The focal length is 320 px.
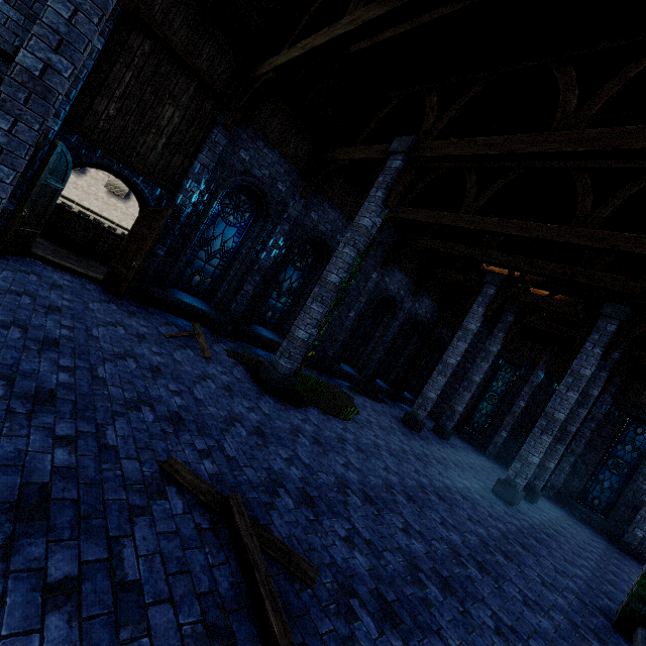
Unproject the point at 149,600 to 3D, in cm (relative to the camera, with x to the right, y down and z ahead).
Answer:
(-119, 190, 221)

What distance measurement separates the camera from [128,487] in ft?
9.83

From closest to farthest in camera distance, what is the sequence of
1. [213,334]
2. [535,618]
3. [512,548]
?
[535,618] < [512,548] < [213,334]

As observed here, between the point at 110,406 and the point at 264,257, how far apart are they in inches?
296

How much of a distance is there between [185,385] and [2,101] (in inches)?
176

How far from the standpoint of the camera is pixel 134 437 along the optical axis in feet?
12.1

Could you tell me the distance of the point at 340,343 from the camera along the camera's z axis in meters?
14.4

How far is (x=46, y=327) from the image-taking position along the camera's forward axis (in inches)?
195

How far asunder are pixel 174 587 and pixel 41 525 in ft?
3.40

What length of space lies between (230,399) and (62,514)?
375 cm

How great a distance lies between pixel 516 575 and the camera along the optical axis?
5695mm

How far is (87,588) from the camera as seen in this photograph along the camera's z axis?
6.82 feet

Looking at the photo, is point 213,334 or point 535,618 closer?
point 535,618

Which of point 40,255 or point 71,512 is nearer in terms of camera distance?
point 71,512

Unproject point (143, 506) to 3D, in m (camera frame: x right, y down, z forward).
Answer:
(-1.60, 1.64, 2.89)

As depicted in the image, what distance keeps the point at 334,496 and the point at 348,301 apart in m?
9.64

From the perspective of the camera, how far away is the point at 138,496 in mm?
2963

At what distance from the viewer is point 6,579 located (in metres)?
1.90

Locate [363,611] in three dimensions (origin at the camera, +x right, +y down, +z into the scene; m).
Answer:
(0.40, 2.79, 3.12)

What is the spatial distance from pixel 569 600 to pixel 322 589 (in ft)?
19.6

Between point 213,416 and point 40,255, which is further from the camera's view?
point 40,255

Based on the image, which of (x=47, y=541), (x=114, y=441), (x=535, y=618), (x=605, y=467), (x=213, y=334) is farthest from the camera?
(x=605, y=467)

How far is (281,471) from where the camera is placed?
4695mm
